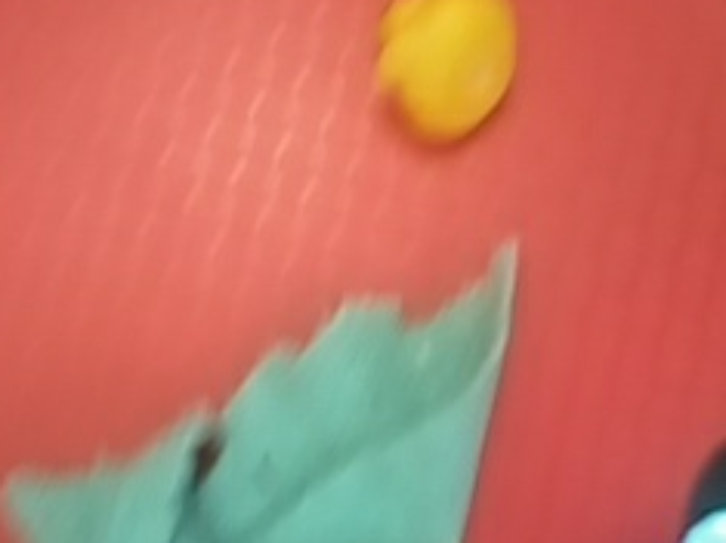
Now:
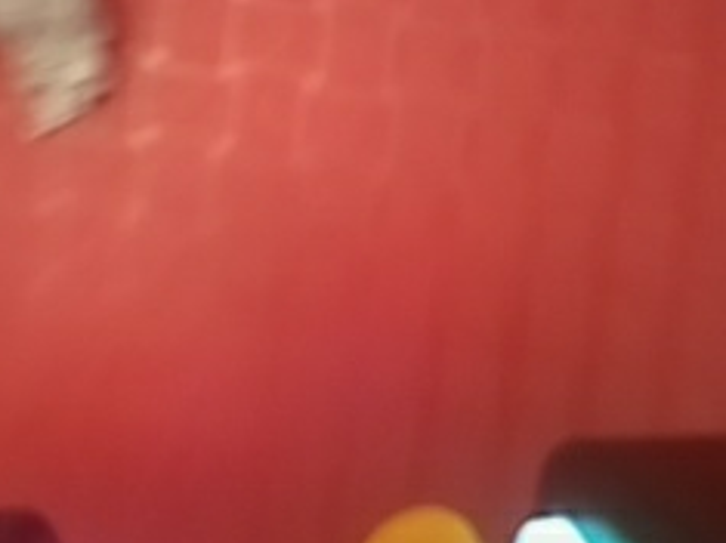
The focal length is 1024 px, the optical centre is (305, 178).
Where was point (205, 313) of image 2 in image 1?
out of view
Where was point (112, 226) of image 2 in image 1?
out of view
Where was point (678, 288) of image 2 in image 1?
out of view
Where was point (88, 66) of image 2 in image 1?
out of view
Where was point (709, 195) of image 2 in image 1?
out of view
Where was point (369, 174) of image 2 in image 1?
out of view
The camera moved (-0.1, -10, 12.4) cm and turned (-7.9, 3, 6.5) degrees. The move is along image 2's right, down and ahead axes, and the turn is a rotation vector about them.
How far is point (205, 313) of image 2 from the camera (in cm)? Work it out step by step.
Same point in image 1: out of view, so can't triangulate
Depth ≈ 10.6 cm
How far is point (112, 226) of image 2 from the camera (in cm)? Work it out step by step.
Same point in image 1: out of view, so can't triangulate
Depth ≈ 10.6 cm
